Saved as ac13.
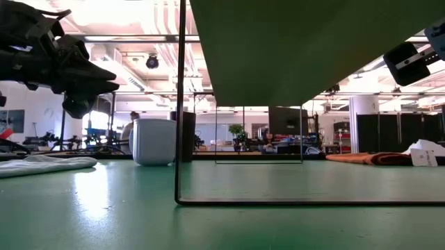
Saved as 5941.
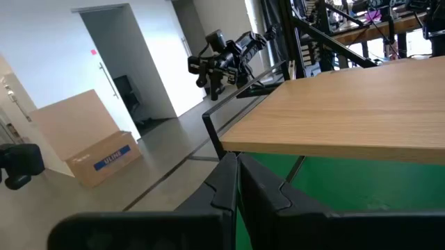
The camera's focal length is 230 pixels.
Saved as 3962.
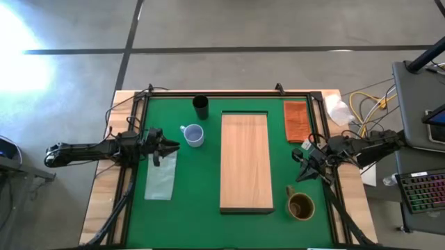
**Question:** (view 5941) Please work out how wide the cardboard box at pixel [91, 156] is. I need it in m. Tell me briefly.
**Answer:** It measures about 0.84 meters.

